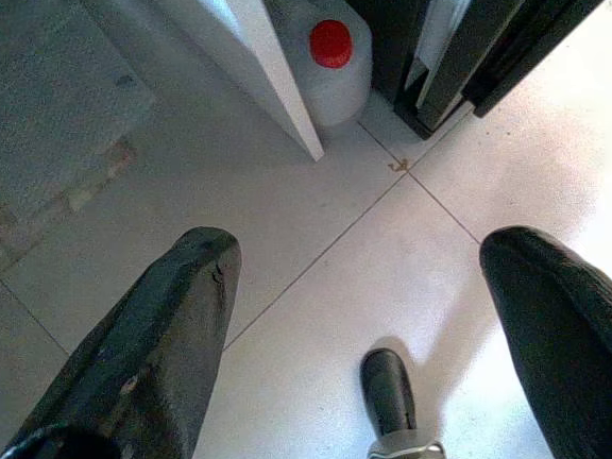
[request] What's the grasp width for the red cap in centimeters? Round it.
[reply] 4
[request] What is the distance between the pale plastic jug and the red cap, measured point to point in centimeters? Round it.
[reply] 2
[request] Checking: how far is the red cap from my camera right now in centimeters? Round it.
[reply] 43
